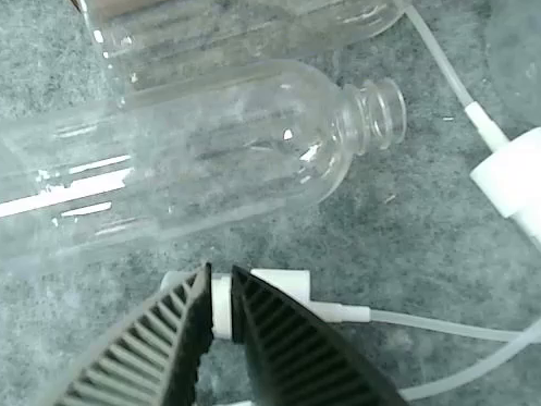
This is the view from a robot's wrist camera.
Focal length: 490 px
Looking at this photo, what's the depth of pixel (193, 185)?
14.8 cm
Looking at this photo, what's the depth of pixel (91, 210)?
14.9 cm
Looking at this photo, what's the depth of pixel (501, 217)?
14.1 cm
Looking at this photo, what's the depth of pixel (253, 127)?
15.0 cm
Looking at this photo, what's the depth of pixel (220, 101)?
15.2 cm
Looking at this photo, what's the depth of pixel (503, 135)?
14.5 cm
